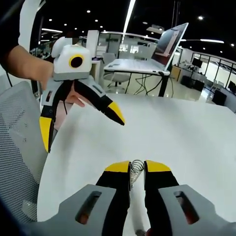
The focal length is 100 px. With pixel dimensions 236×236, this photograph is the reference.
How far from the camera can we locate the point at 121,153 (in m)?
0.23

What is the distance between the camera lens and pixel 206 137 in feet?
0.88

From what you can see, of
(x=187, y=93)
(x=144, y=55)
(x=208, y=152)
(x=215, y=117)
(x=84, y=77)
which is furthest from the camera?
(x=144, y=55)

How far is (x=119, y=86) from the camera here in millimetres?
2446

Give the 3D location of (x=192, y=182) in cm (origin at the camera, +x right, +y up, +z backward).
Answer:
(15.6, -14.6, -15.3)

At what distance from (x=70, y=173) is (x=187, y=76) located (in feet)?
16.66

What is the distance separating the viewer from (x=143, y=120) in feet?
1.11

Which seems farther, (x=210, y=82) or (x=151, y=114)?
(x=210, y=82)

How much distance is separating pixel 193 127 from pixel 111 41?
558.6 cm

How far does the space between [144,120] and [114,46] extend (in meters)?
5.46

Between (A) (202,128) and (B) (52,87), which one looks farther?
(A) (202,128)

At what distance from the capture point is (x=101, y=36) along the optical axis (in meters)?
4.05

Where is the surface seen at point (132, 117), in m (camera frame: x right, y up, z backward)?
(0.049, 0.003, -0.351)

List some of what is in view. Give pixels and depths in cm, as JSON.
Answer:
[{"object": "small metal spring", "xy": [137, 168], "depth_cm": 11.4}]

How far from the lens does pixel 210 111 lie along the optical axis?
0.46 metres

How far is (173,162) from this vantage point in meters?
0.20

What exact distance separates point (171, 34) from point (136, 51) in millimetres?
5054

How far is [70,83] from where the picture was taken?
0.17 metres
